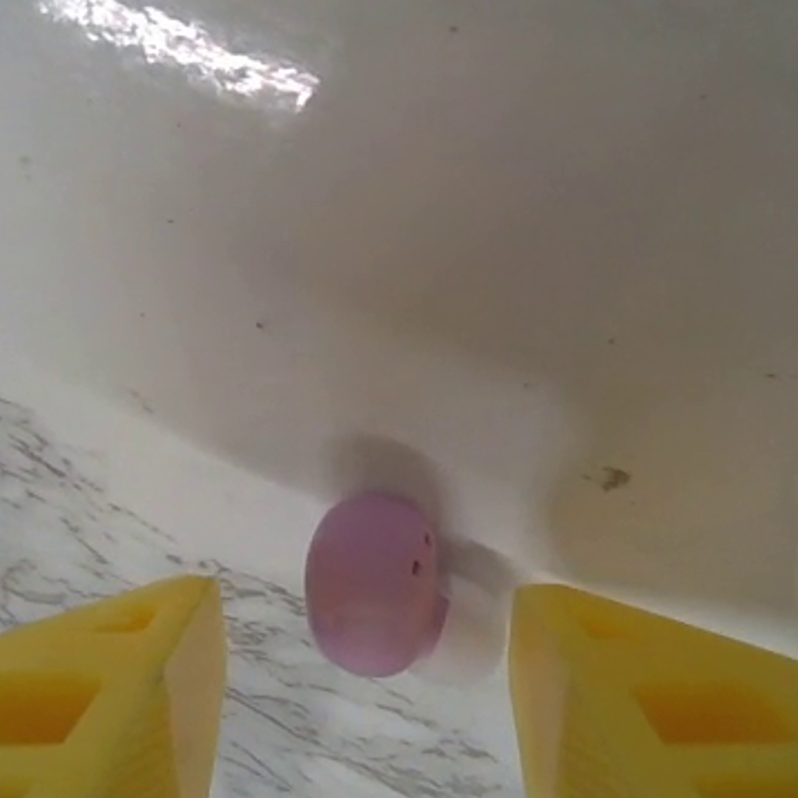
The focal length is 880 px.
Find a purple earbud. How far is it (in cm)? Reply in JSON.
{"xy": [375, 605], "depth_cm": 9.0}
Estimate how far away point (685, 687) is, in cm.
6.9
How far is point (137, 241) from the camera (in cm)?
9.1
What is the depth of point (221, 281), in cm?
9.1
